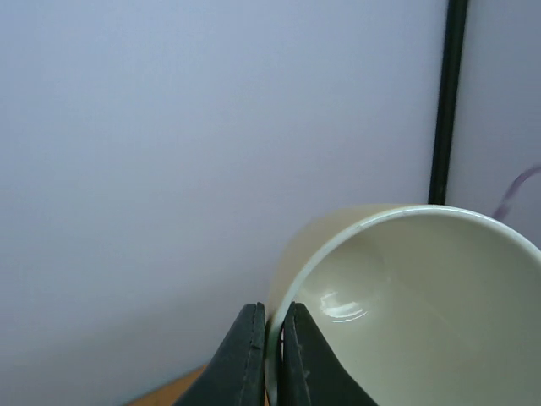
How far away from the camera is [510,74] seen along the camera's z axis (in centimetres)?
63.5

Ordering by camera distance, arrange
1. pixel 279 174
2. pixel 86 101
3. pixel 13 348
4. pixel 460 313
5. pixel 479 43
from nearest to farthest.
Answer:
pixel 460 313
pixel 86 101
pixel 13 348
pixel 279 174
pixel 479 43

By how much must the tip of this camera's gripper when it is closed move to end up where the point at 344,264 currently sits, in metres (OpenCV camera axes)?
(0.032, -0.009, 0.049)

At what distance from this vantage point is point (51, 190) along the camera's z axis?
1.370 ft

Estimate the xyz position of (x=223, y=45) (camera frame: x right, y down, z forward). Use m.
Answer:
(-0.064, -0.232, 0.480)

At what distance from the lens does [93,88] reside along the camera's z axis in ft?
1.35

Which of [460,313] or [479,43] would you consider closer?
[460,313]

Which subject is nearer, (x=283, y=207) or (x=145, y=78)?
(x=145, y=78)

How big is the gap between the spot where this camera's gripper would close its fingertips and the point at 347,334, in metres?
0.06

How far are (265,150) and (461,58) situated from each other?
0.49m

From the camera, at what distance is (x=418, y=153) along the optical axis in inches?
30.95

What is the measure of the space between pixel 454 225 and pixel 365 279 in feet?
0.18

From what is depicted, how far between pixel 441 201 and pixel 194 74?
2.186 ft

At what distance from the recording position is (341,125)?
2.091 feet

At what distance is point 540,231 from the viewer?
659 millimetres

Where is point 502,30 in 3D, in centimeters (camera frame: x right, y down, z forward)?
(45.0, -33.3, 62.7)

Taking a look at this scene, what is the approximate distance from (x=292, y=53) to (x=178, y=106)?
211mm

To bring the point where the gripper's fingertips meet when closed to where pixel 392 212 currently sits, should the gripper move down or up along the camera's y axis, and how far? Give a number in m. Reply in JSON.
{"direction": "up", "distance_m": 0.033}

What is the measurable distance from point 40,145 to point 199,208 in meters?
0.23

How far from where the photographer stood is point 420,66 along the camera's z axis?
70.5cm

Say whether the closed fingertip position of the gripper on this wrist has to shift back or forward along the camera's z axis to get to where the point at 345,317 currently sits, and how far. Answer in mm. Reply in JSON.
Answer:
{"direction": "forward", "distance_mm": 52}

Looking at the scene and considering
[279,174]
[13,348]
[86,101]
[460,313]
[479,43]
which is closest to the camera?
[460,313]

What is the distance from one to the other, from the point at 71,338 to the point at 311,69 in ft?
1.86

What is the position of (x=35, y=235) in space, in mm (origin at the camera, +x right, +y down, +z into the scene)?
(-299, 41, 422)

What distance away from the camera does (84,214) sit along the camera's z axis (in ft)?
1.46

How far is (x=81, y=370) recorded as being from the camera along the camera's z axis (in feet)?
1.64

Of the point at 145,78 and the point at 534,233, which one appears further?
the point at 534,233
